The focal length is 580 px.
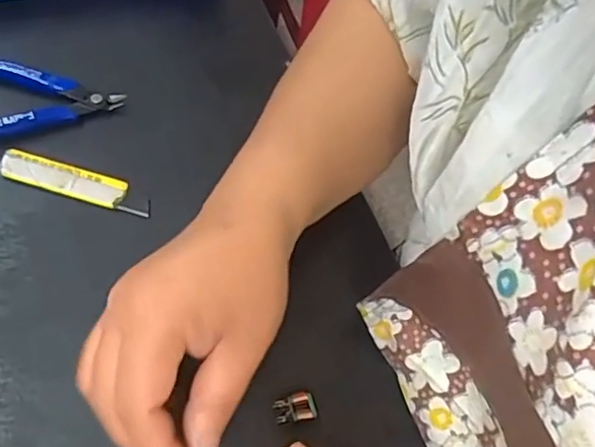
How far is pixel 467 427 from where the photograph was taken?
0.29 meters

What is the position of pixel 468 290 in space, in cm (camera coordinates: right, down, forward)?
(6.9, 2.9, 26.2)

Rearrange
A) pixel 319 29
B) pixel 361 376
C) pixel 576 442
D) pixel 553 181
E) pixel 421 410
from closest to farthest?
pixel 576 442
pixel 553 181
pixel 421 410
pixel 361 376
pixel 319 29

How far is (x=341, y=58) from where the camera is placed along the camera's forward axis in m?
0.35

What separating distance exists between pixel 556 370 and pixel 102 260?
226 mm

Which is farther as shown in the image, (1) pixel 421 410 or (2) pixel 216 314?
(1) pixel 421 410

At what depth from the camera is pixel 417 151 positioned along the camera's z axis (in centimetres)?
28.9

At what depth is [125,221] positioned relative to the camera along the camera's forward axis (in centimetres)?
33.4

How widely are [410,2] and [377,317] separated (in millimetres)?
160

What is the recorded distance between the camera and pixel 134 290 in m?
0.23

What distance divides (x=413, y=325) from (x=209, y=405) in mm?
109

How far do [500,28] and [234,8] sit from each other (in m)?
0.24

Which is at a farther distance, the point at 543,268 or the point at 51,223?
the point at 51,223

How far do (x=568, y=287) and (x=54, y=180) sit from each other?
27.0 centimetres

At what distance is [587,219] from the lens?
22.0 centimetres

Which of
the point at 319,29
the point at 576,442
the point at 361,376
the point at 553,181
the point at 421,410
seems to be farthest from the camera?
the point at 319,29

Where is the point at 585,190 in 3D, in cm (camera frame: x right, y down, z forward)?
(9.5, -1.0, 22.1)

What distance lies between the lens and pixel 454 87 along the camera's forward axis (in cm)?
27.1

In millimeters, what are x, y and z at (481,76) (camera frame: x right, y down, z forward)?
(75, -62, 270)

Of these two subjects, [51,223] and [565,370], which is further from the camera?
[51,223]

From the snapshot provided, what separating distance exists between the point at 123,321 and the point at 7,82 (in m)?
0.23

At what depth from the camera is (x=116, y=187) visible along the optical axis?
0.34 m

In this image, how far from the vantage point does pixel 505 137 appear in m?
0.24
